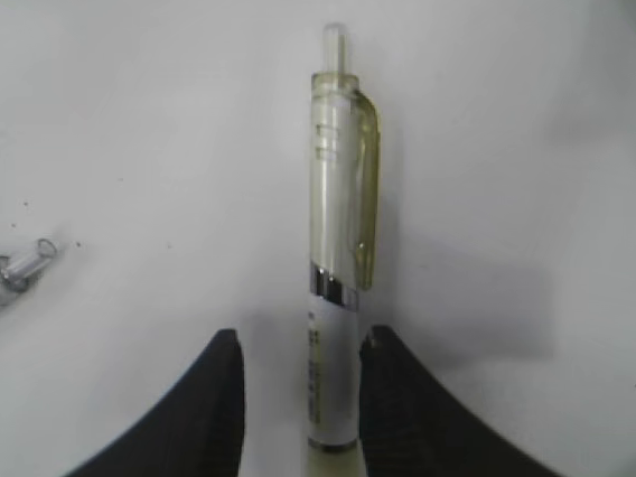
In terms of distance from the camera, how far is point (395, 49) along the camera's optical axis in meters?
0.128

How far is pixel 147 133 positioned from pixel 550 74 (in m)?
0.096

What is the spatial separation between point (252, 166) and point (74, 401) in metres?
0.076

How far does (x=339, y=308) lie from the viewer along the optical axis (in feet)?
0.410

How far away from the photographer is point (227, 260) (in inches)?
5.32

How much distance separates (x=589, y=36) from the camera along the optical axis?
0.126 m

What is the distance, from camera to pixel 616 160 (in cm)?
12.8

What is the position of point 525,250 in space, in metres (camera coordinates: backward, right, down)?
(-0.130, 0.048, 0.003)

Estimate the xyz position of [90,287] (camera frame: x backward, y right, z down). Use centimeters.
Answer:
(-13.8, -5.8, 1.2)

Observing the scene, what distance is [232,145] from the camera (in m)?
0.133

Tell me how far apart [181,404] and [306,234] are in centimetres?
5.8

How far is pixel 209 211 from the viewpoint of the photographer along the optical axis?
0.441 ft

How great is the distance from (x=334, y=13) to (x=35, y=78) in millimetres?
75

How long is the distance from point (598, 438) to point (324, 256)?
7.8 centimetres

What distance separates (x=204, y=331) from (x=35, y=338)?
0.145 feet

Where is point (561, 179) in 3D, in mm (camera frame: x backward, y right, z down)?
(-129, 56, -14)

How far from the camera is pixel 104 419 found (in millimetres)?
141

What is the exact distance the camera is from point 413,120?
13.0 cm
